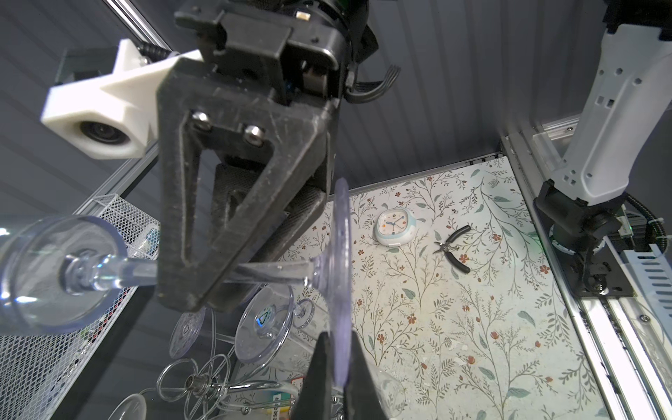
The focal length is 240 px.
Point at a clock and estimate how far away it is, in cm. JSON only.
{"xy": [395, 225], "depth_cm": 60.2}
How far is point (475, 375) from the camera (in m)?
0.390
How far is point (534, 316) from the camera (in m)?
0.396
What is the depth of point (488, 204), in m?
0.546
